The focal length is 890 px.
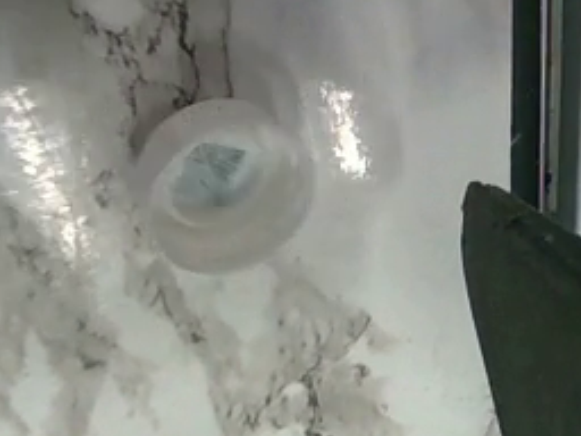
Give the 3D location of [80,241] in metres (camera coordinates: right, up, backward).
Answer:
(-0.039, -0.004, -0.165)

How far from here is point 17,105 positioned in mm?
144

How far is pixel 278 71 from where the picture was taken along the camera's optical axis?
0.154m

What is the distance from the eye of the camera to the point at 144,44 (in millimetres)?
143

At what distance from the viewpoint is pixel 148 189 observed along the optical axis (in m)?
0.162

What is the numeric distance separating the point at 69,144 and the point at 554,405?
88 millimetres

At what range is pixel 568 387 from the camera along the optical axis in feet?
0.343

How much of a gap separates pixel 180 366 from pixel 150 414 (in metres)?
0.015

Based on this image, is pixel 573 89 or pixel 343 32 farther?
pixel 573 89

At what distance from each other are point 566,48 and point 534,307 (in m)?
0.073

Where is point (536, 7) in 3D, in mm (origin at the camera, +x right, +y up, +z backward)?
(45, 39, -162)

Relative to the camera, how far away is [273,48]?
0.151m

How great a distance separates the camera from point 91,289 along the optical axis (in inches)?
6.80

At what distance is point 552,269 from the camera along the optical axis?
0.108m

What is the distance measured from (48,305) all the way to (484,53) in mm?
95

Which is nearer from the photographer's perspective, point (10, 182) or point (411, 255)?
point (10, 182)

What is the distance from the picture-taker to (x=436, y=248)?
0.191m

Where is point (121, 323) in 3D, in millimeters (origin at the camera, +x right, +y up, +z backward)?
(-34, -21, -180)

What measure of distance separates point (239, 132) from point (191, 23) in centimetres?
2.4

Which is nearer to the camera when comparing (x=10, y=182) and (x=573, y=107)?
(x=10, y=182)
